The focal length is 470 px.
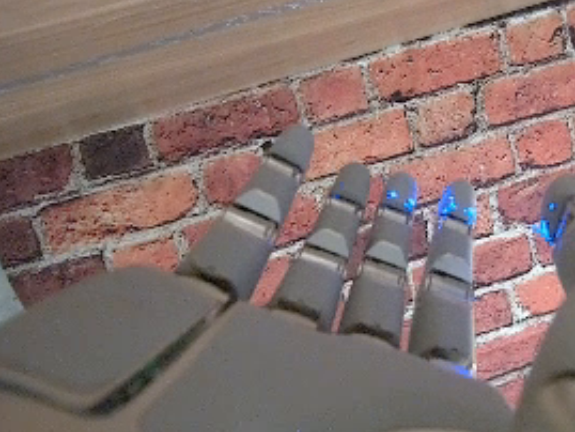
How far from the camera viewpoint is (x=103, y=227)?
0.712m

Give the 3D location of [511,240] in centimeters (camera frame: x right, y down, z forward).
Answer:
(33.0, 3.3, 64.4)

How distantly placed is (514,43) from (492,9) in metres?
0.074

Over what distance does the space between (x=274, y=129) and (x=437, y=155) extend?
0.227m

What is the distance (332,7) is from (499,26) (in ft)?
1.062

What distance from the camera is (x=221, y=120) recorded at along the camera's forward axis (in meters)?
0.682

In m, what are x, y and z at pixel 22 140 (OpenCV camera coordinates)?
(-0.286, -0.079, 0.642)

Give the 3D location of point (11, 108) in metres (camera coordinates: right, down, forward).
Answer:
(-0.233, -0.089, 0.506)

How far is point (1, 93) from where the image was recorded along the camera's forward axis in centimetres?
46.2

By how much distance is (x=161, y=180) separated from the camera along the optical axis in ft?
2.290

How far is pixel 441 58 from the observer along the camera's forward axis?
2.085 feet

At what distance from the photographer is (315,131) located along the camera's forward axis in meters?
0.666

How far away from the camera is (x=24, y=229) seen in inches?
28.51

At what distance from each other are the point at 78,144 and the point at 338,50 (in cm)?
35.8

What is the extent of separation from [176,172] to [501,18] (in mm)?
489

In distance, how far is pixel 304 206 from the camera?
0.677 meters

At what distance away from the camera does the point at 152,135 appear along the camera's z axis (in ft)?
2.280

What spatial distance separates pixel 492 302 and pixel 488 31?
0.365 metres
